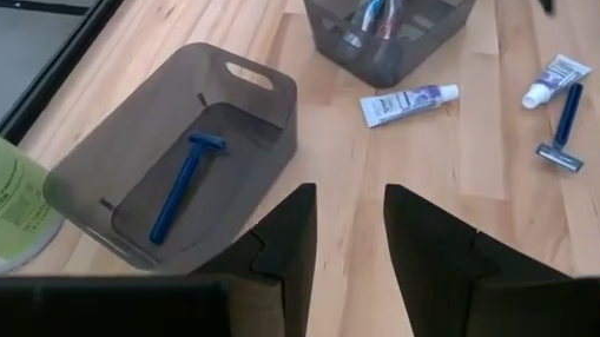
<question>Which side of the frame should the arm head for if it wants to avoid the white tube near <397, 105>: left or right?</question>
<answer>Left</answer>
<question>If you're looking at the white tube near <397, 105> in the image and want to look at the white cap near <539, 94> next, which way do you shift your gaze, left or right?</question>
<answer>Right</answer>
